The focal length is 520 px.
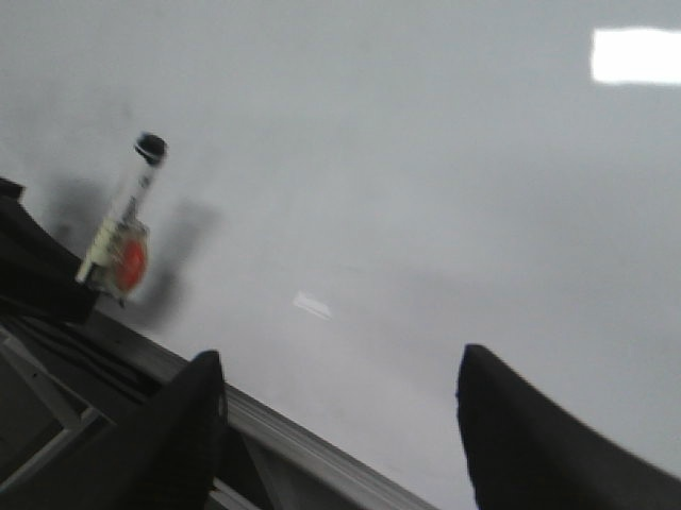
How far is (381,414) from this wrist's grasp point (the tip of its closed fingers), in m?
0.160

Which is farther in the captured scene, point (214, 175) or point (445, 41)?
point (214, 175)

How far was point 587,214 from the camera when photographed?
0.751 feet

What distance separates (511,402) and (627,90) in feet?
0.636

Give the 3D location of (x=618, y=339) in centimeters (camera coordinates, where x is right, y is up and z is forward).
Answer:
(11.4, -4.0, 21.9)

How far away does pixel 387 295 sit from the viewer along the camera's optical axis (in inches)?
10.58

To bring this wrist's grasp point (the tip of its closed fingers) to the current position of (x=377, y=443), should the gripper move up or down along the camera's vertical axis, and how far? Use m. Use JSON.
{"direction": "down", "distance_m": 0.070}

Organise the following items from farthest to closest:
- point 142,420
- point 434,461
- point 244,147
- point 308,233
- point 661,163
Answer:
point 244,147, point 308,233, point 434,461, point 661,163, point 142,420

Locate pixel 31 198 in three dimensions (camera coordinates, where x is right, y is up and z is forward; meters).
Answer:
(-0.258, 0.038, 0.432)

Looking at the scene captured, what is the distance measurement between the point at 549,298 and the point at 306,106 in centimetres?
17.0

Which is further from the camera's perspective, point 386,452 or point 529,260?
point 386,452

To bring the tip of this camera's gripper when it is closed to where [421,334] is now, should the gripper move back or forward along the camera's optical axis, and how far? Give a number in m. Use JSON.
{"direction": "forward", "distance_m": 0.141}

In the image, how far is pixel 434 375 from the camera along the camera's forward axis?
0.255 m

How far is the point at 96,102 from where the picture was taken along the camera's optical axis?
0.403 m

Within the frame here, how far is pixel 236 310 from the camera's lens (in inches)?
12.37

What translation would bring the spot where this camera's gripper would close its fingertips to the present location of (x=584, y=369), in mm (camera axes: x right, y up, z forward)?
(102, -22, 107)

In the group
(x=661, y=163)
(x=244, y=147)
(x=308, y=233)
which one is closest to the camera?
(x=661, y=163)

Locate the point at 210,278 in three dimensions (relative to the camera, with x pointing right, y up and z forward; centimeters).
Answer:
(-8.4, -2.2, 32.7)

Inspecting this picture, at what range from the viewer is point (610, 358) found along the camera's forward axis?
0.722 ft

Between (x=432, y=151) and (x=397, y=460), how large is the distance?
0.156 metres

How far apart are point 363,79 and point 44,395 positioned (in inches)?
47.92

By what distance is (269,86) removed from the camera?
32.0 cm

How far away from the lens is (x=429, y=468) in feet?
0.829

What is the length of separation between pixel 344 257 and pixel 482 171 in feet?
0.279

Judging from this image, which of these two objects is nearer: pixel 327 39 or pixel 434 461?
pixel 434 461

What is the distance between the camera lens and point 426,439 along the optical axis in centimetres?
25.5

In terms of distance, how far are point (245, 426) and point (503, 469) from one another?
230mm
